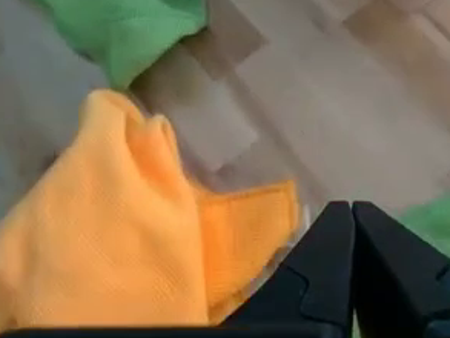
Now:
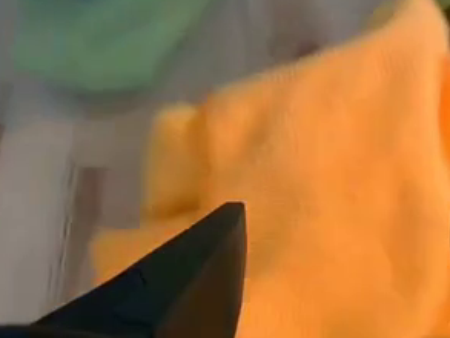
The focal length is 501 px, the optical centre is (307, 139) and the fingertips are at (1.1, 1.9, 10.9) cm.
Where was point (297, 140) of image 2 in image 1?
[57, 240]
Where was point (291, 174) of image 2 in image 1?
[65, 263]
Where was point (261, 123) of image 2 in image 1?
[29, 241]
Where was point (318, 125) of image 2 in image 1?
[66, 223]
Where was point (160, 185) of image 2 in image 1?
out of view
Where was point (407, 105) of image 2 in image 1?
[117, 178]
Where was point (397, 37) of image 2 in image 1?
[90, 137]
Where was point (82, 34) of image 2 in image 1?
out of view
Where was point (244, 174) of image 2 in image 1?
[34, 282]
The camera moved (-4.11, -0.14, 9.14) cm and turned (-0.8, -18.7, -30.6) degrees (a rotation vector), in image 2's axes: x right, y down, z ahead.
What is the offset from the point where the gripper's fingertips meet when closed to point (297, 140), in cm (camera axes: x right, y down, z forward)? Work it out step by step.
Same point in image 1: (57, 240)
Lens distortion: small
Corrected for the turn = (57, 240) rotated by (0.8, 18.7, 30.6) degrees = (219, 137)
Disparity in x = 219 - 297 = -78 px
Pixels from centre = 219 - 307 = -88 px
Depth = (focal length · move right - pixels from centre · move ahead) / disparity = (501 · (-4.11) - (-88) · 9.14) / (-78) = (-2059.11 - (-804.32)) / (-78) = -1254.79 / (-78) = 16.1 cm
Right of the camera = (x - centre x) · depth / focal length = (297 - 307) · 16.1 / 501 = -0.3 cm
Down from the camera = (y - centre y) · depth / focal length = (140 - 139) · 16.1 / 501 = 0.0 cm
From the fingertips = (right, down, depth) - fingertips = (-0.3, 0.0, 16.1) - (1.1, 1.9, 10.9) = (-1.4, -1.9, 5.2) cm
Is that point where the fingertips would close? no
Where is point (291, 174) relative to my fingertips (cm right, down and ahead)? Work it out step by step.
Same point in image 1: (65, 263)
Lens distortion: small
Corrected for the turn = (65, 263) rotated by (0.8, 18.7, 30.6) degrees = (215, 158)
Disparity in x = 215 - 291 = -76 px
Pixels from centre = 215 - 307 = -92 px
Depth = (focal length · move right - pixels from centre · move ahead) / disparity = (501 · (-4.11) - (-92) · 9.14) / (-76) = (-2059.11 - (-840.88)) / (-76) = -1218.23 / (-76) = 16.0 cm
Right of the camera = (x - centre x) · depth / focal length = (291 - 307) · 16.0 / 501 = -0.5 cm
Down from the camera = (y - centre y) · depth / focal length = (174 - 139) · 16.0 / 501 = 1.1 cm
From the fingertips = (right, down, depth) - fingertips = (-0.5, 1.1, 16.0) - (1.1, 1.9, 10.9) = (-1.6, -0.8, 5.1) cm
Is that point where the fingertips would close? no
